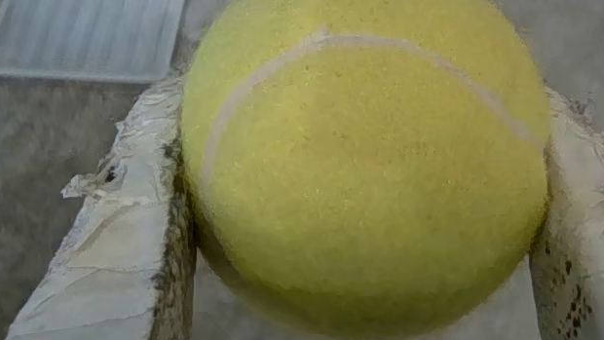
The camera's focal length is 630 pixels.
camera-to-surface at <138, 37> distance	88.8 centimetres
the surface at <0, 130> observed depth	84.3 centimetres
the surface at <581, 46> observed depth	83.7 centimetres
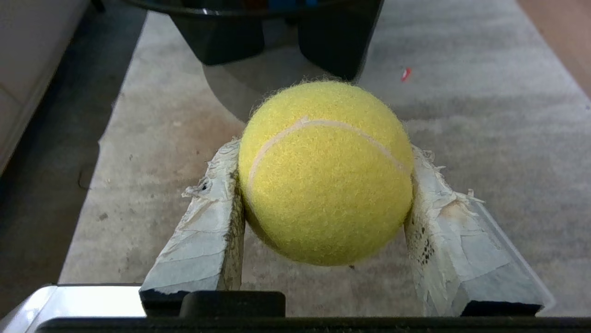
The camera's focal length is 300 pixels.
camera-to-surface at <480, 85> distance	96.0 centimetres
the surface at <313, 290> observed depth	68.6 centimetres
the surface at <253, 272> observed depth	71.2 centimetres
